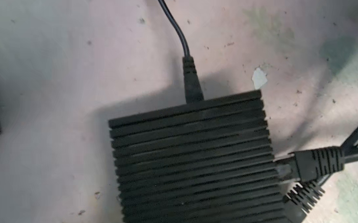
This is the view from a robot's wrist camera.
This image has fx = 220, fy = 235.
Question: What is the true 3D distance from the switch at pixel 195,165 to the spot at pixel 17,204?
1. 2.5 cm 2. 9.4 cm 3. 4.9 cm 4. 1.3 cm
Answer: 2

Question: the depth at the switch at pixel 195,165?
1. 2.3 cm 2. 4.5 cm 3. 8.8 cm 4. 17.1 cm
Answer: 3

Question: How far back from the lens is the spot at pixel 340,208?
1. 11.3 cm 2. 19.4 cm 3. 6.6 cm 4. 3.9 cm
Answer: 1

